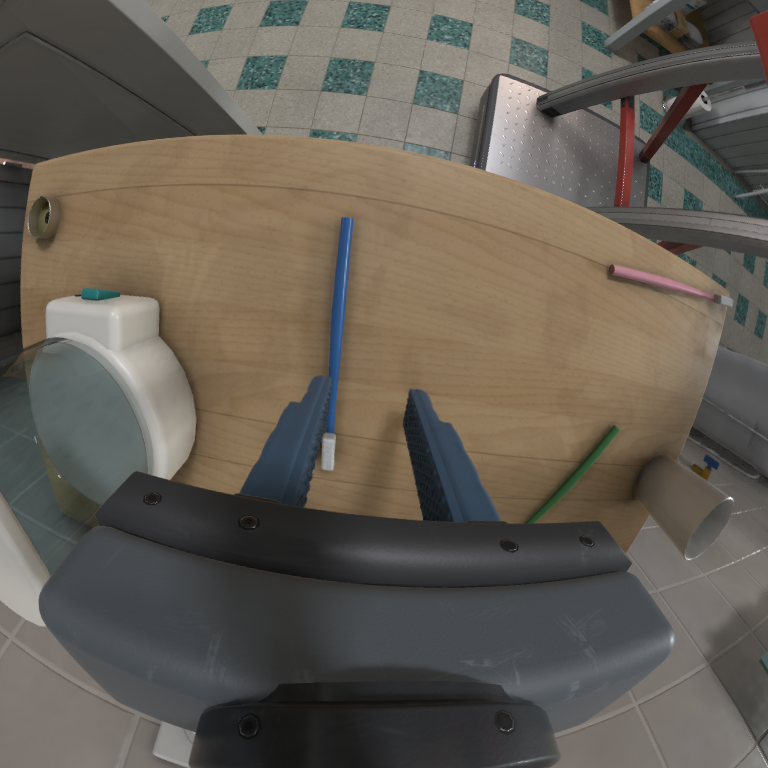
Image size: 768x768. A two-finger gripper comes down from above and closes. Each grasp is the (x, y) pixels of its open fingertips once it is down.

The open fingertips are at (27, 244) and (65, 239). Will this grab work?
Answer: No

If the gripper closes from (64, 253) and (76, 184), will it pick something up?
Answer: No

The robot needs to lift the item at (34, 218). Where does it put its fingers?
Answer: [[42, 250], [54, 185]]

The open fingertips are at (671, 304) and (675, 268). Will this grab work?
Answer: Yes

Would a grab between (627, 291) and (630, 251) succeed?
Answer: No

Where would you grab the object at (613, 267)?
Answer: [[673, 302], [677, 270]]

